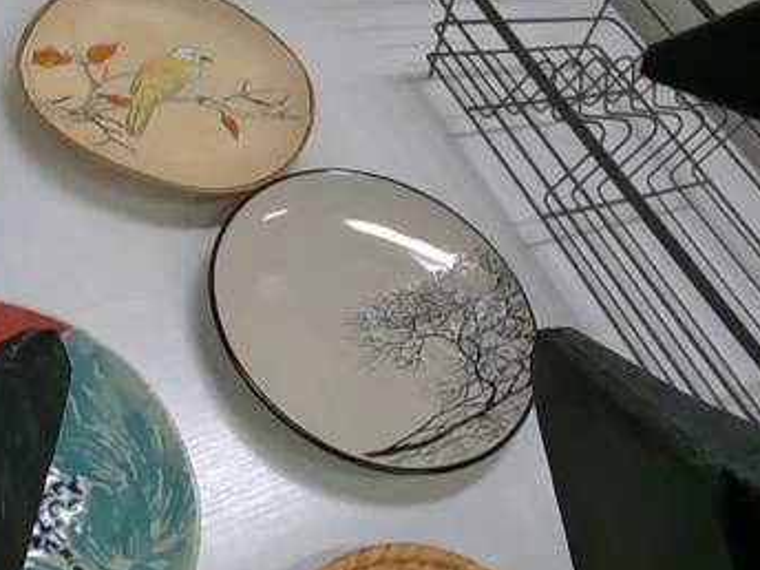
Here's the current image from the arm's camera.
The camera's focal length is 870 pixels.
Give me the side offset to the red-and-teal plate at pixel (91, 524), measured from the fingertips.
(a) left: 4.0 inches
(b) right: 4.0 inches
a
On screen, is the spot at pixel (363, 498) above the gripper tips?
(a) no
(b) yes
a
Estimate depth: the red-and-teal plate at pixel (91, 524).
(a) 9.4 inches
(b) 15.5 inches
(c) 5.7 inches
b
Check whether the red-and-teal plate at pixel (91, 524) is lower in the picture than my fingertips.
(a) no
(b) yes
b
